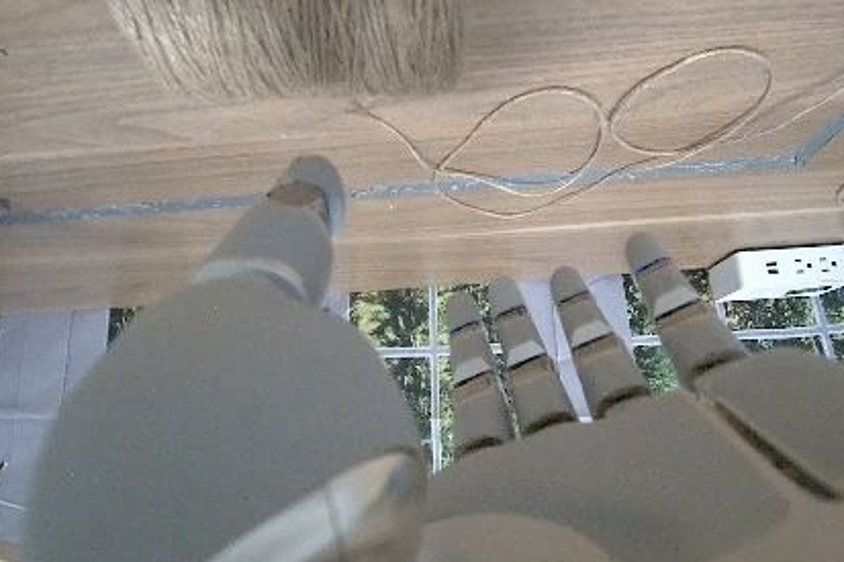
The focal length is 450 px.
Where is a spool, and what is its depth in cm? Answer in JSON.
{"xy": [262, 13], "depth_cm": 13.4}
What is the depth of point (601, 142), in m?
0.321
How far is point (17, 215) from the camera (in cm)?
37.1
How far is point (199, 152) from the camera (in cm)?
30.6
